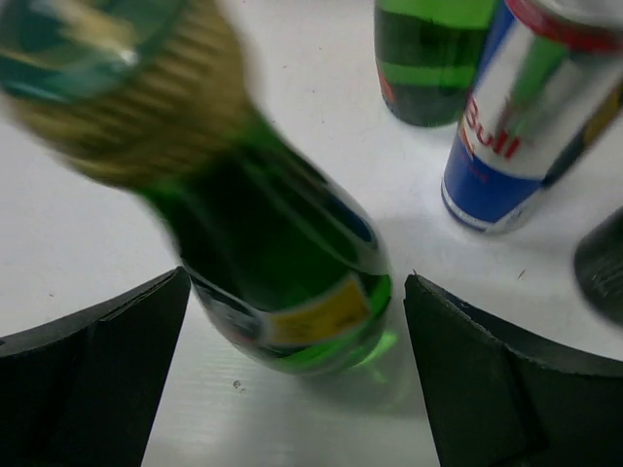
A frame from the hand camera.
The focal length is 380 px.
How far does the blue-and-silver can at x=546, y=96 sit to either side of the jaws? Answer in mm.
77 mm to the right.
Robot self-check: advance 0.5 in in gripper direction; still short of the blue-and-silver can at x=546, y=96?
yes
